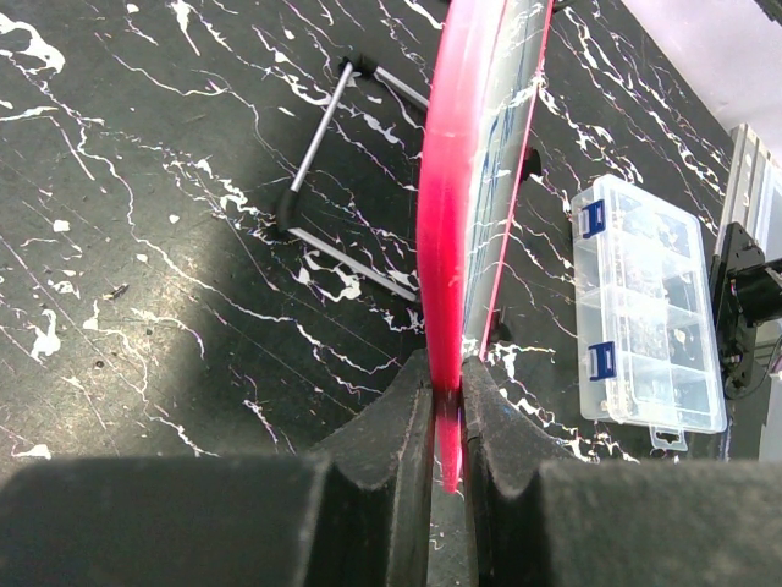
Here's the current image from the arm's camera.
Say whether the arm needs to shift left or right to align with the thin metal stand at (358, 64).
Left.
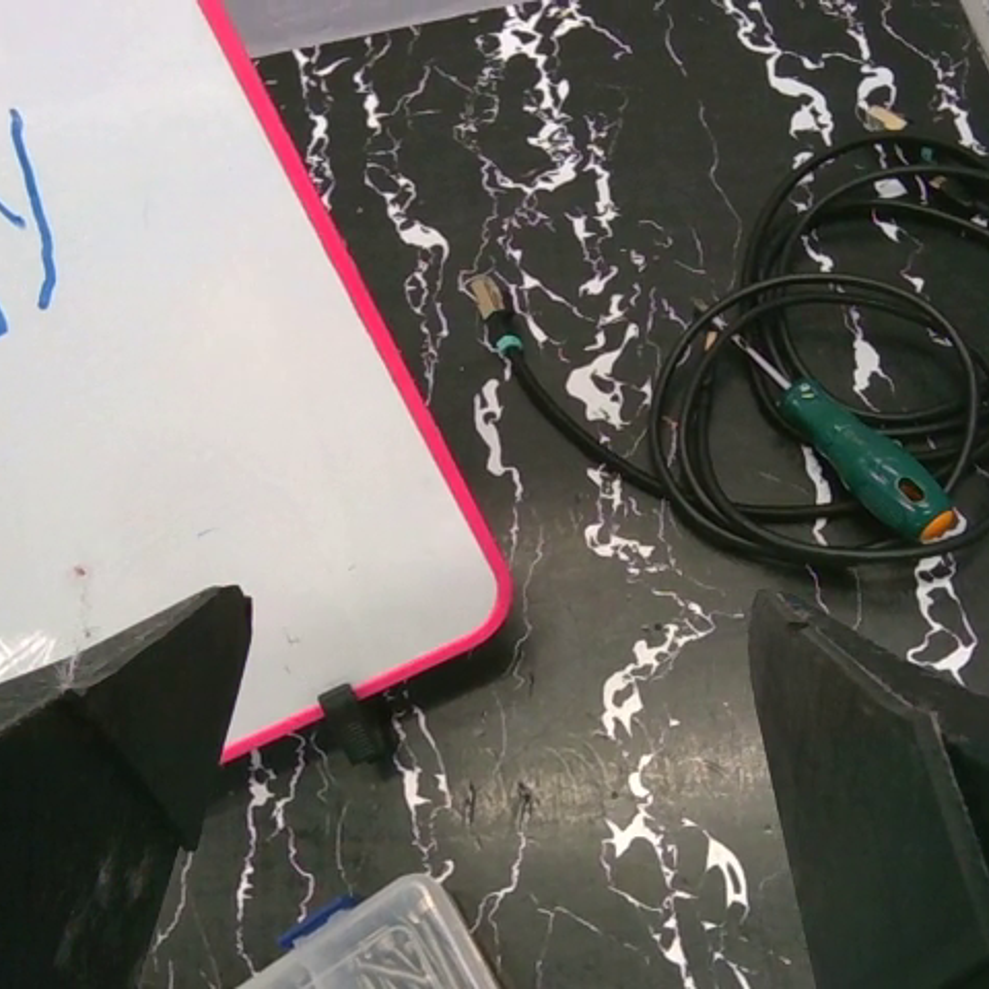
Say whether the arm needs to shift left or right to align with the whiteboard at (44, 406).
Left.
